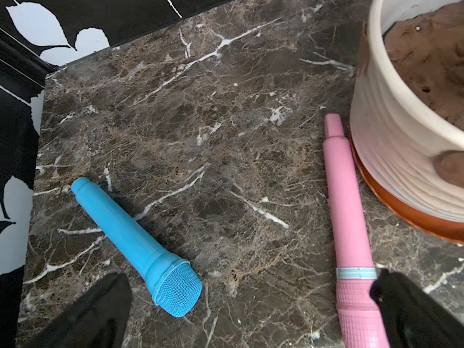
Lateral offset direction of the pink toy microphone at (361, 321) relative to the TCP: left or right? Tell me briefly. Hmm, right.
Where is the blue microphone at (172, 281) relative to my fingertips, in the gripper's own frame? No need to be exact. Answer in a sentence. Go 8 cm to the left, 16 cm down and 12 cm forward.
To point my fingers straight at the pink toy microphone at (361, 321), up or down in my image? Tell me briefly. Down from the camera's view.
